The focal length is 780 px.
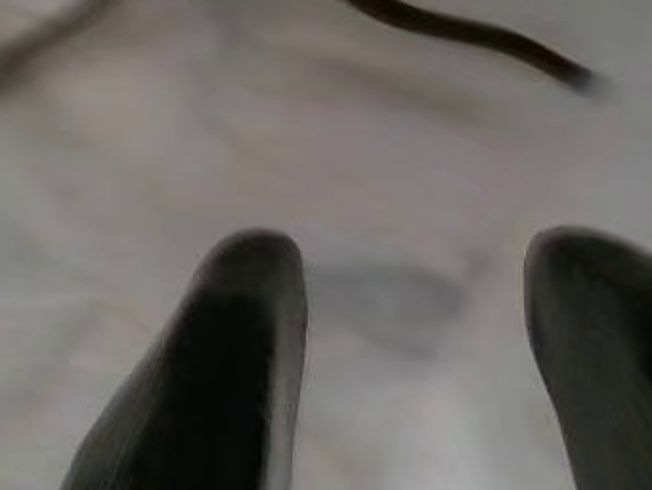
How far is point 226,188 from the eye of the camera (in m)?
0.782

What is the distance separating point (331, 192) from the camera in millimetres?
780

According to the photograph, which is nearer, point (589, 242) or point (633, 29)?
point (589, 242)

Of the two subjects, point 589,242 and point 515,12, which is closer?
point 589,242

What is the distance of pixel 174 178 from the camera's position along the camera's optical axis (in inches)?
30.93

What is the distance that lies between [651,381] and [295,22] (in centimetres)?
79.8

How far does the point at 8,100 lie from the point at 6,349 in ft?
0.858

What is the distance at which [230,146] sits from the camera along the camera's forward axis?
0.793 meters

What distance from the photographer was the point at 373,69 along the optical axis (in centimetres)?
80.9

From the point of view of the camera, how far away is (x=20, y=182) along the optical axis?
792 millimetres

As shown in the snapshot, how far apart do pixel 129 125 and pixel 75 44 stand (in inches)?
4.49

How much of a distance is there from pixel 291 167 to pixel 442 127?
0.160 m

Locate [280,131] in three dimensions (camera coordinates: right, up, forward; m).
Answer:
(-0.047, 0.117, 0.796)

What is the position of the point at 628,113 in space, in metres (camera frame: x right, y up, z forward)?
(0.308, 0.133, 0.788)

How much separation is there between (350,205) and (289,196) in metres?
0.062

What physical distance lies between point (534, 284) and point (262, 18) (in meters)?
0.773

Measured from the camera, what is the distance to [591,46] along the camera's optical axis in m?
0.803

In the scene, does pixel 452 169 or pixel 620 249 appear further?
pixel 452 169

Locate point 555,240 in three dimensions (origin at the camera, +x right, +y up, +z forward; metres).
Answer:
(0.028, 0.001, 0.096)

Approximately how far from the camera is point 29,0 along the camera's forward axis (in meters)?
0.839

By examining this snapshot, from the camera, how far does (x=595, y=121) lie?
0.788 metres
